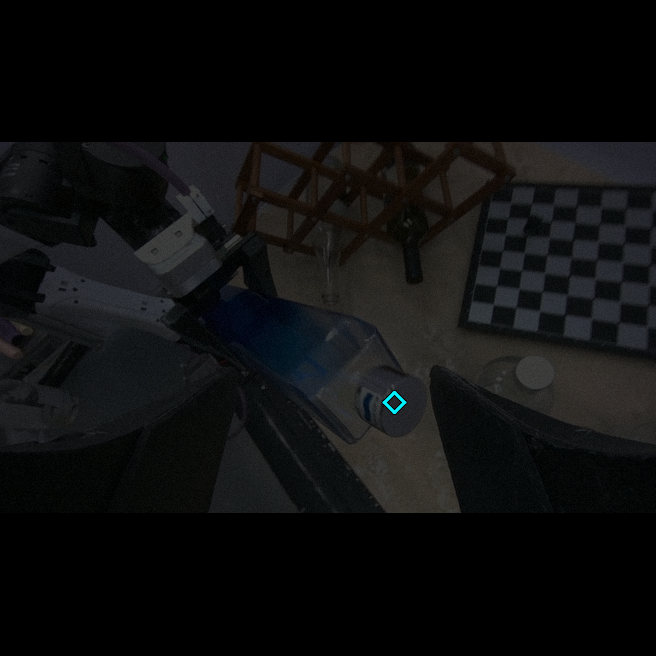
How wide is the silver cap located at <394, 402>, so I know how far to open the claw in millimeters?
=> About 43 millimeters.
